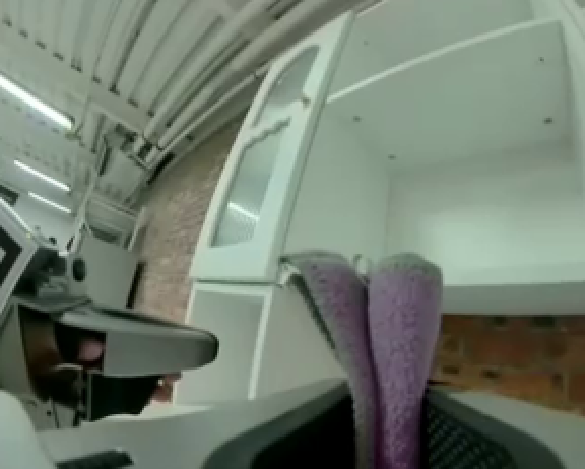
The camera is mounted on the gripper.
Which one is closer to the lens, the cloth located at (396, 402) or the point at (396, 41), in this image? The cloth located at (396, 402).
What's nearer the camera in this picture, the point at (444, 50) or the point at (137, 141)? The point at (444, 50).
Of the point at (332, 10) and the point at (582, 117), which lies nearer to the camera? The point at (582, 117).
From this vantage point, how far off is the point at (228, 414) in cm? 7.4cm.
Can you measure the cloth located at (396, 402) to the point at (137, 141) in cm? 337.4cm.
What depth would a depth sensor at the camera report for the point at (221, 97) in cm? 188.4cm.
